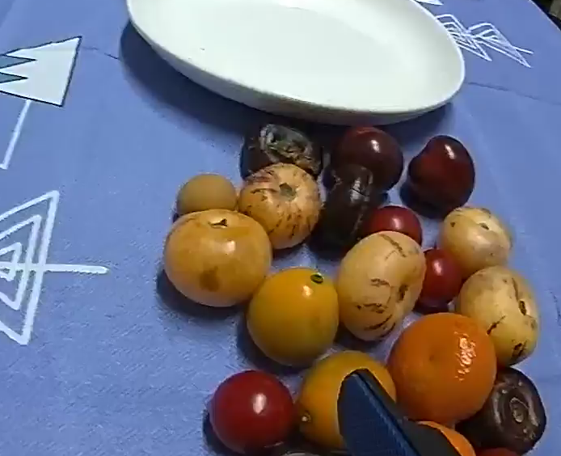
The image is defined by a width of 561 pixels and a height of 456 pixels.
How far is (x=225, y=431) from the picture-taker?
0.163m

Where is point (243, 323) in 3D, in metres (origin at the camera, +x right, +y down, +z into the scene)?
(-0.015, 0.041, 0.213)

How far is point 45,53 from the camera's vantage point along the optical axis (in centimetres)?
31.9

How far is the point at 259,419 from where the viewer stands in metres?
0.163

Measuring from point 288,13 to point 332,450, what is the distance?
357 millimetres

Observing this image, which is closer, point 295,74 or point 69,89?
point 69,89

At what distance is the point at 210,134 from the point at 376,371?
0.173m

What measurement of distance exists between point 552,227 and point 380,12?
24.0 centimetres

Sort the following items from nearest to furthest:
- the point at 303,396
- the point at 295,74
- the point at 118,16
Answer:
1. the point at 303,396
2. the point at 295,74
3. the point at 118,16

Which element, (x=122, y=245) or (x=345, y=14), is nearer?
(x=122, y=245)

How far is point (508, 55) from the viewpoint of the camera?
0.470 m

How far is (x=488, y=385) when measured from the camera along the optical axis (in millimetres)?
184

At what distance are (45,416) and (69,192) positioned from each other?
120 mm

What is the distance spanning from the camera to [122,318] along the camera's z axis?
20.1 cm

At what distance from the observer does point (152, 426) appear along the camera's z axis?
0.174 meters

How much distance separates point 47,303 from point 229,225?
8.6 centimetres

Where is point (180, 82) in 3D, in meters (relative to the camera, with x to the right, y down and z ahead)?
(-0.064, -0.097, 0.319)

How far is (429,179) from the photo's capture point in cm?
26.9

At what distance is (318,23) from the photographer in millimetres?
405

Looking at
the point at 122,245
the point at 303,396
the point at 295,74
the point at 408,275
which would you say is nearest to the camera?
the point at 303,396

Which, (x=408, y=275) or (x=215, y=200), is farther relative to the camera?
(x=215, y=200)

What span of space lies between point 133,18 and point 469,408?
0.291m

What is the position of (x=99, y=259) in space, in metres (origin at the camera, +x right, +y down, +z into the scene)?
(-0.083, 0.014, 0.217)
